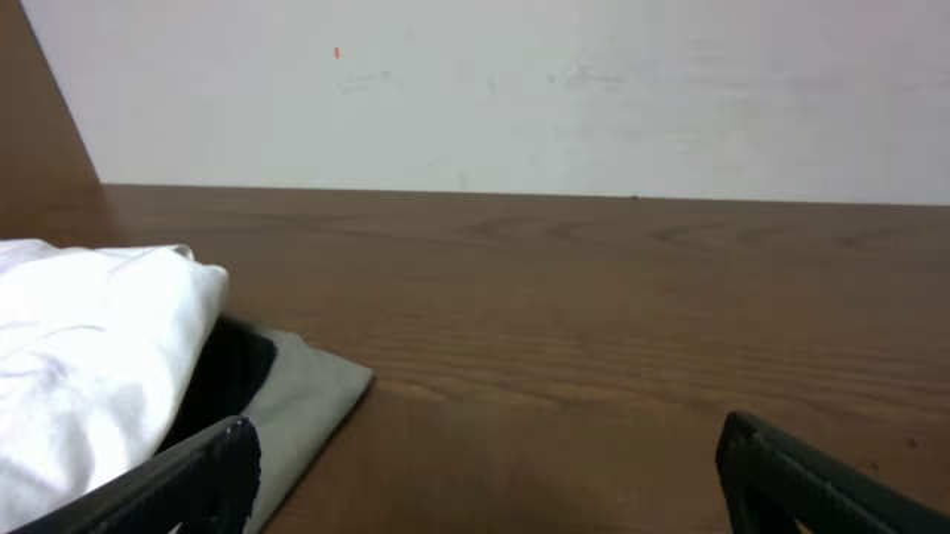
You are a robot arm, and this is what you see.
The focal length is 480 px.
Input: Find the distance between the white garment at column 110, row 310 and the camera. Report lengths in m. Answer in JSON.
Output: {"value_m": 0.229}
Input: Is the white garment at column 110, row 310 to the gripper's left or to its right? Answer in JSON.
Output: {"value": "left"}
